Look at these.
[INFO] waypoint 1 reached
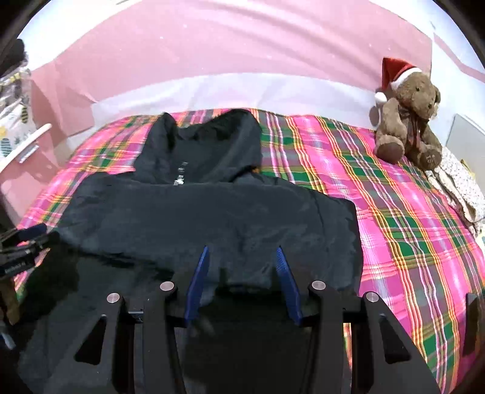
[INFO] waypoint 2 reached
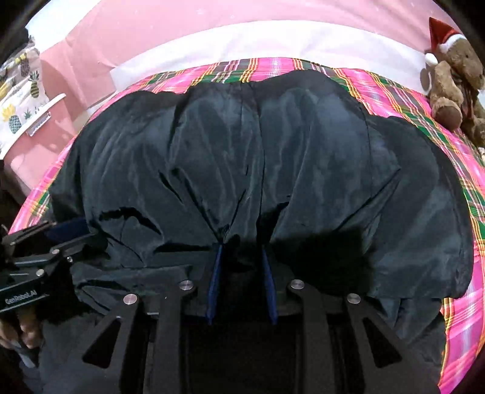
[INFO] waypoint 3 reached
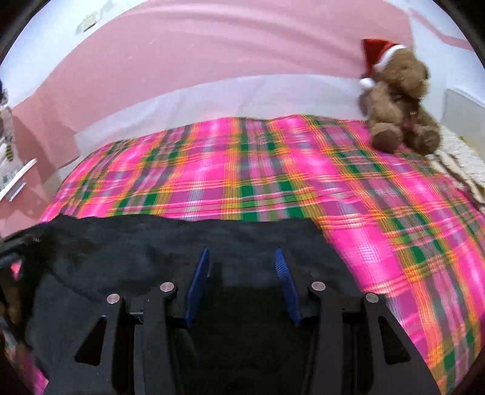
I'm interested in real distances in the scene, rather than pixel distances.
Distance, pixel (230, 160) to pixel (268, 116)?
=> My estimate is 32.7 cm.
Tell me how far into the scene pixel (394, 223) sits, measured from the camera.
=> Roughly 24.6 cm from the viewpoint.
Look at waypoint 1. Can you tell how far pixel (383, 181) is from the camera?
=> It's 40.3 cm away.
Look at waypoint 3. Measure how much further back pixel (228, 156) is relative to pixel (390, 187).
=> Just about 14.4 cm.
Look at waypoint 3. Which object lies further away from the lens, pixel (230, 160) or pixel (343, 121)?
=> That would be pixel (343, 121).
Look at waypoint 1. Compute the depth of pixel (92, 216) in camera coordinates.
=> Close to 23.5 cm.
